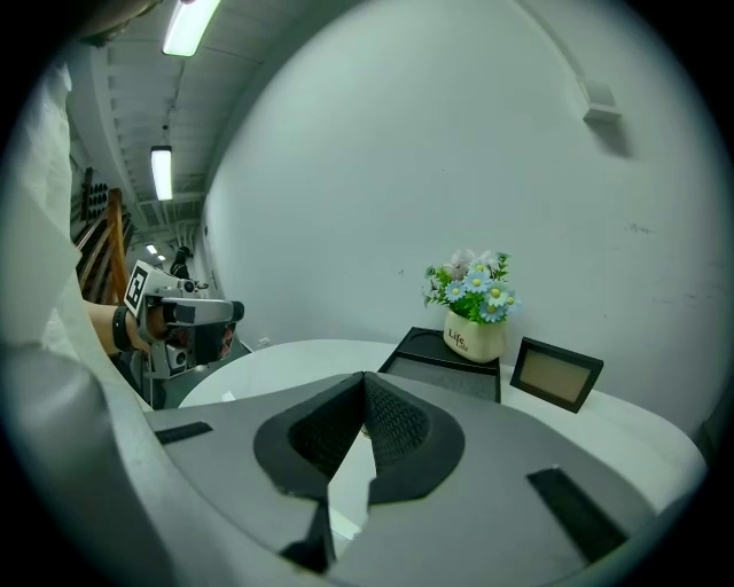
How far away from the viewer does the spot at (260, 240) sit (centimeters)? 89.7 centimeters
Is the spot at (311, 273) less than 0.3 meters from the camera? no
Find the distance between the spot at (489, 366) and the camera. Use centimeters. 25.1 centimeters
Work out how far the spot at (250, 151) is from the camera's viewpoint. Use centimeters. 77.9 centimeters
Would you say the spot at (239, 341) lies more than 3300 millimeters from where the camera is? no
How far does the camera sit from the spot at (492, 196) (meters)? 0.284 meters
